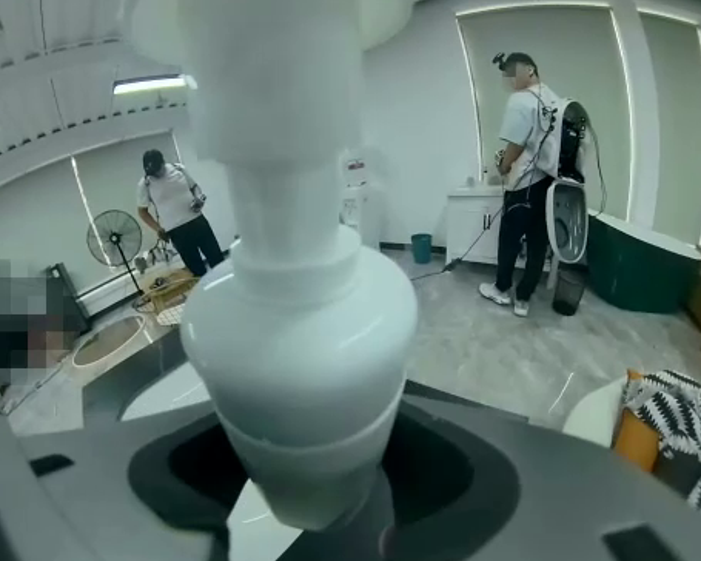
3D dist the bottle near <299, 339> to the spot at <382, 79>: 3.0 m
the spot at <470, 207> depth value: 1.8 m
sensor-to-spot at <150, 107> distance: 2.4 m
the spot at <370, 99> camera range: 2.2 m
